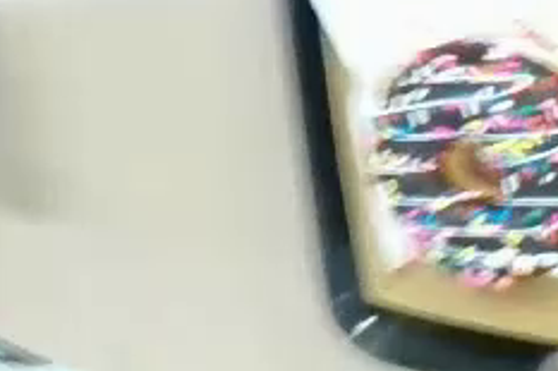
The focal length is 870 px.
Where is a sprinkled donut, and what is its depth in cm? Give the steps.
Location: (489, 166)
Endpoints: (446, 44), (530, 274)
Span in the image = sqrt((530 - 446)**2 + (274 - 44)**2) = 245 px
Actual span ~ 8.9 cm
Depth = focal length * actual span / span in the image = 870 * 8.9 / 245 = 31.6 cm
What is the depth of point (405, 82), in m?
0.317
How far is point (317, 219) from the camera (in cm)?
38.8
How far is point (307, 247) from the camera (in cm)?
43.5
